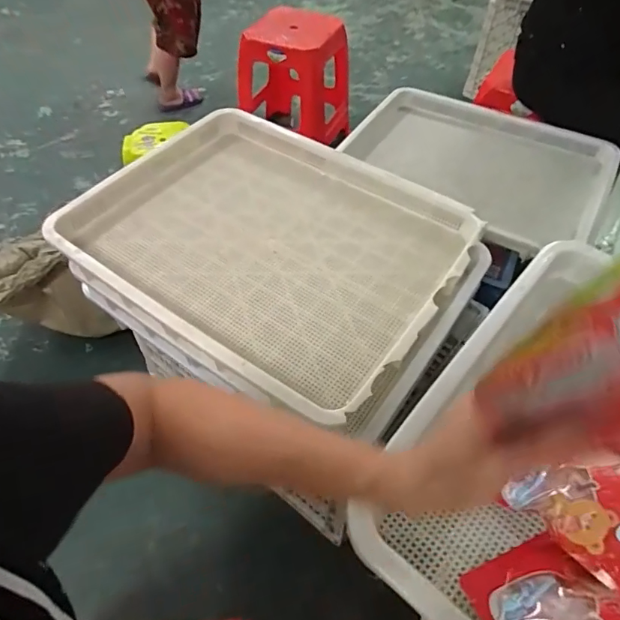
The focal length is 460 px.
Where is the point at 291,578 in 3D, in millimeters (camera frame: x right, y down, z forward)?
(-42, 602, 1036)

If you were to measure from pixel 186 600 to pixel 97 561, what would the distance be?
0.697ft

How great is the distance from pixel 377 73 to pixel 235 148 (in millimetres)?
1970

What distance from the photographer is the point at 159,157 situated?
93.0cm

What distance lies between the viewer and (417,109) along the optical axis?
1343mm

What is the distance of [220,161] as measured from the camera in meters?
0.968

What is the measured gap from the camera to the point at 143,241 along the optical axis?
84.3 centimetres

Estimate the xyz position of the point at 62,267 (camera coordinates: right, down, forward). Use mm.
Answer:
(-598, -104, 1118)

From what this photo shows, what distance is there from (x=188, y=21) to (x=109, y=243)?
126.0cm

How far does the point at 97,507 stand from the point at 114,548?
0.099m

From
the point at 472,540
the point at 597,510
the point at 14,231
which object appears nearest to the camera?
the point at 597,510

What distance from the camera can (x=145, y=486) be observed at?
1.086m

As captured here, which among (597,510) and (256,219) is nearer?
(597,510)

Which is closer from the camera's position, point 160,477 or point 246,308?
point 246,308

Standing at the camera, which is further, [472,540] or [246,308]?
[246,308]

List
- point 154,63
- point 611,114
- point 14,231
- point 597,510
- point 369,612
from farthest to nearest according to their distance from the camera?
point 154,63 → point 14,231 → point 611,114 → point 369,612 → point 597,510

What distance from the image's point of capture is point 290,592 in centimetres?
103.8

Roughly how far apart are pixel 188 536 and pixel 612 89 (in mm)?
1612

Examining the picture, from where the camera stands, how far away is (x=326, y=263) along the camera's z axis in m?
0.808

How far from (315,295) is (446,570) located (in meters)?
0.453

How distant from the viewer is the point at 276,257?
2.669 feet

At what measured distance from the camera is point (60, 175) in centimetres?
183.6

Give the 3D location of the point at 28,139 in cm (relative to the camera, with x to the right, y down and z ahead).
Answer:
(-124.3, -75.7, 204.6)
